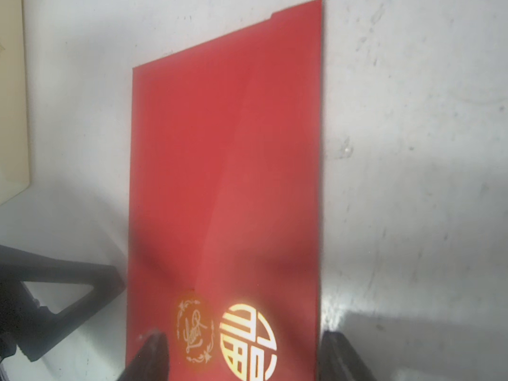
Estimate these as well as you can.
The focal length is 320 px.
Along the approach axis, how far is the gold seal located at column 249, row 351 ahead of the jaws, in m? 0.011 meters
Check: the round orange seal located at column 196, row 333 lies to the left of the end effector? yep
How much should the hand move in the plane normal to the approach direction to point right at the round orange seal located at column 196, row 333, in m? left by 0.013 meters, down by 0.030 meters
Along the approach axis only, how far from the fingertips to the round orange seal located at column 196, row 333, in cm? 2.6 centimeters
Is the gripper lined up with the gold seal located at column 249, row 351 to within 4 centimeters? yep
